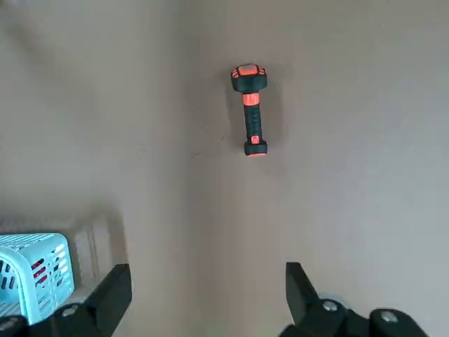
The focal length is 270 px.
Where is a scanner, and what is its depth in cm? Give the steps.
Position in the image: (255, 116)
Edge pixels: (247, 64), (258, 155)
Apparent size = √((258 - 247)² + (155 - 64)²) = 92 px
Actual size ≈ 18.6 cm
Distance = focal length · actual size / apparent size = 270 · 18.6 / 92 = 54.6 cm
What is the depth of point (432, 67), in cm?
56.4
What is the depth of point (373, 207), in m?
0.621
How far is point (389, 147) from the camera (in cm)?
59.7
